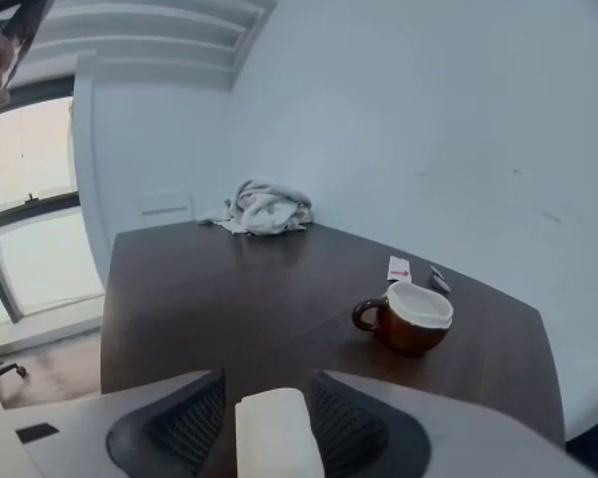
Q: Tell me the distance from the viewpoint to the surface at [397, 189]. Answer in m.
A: 0.730m
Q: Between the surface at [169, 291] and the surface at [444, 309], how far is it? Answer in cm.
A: 45.6cm
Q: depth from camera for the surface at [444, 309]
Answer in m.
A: 0.251m
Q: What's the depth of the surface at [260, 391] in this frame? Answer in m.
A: 0.173m
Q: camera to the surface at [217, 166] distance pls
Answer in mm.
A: 1558mm
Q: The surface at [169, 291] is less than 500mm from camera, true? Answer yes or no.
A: yes
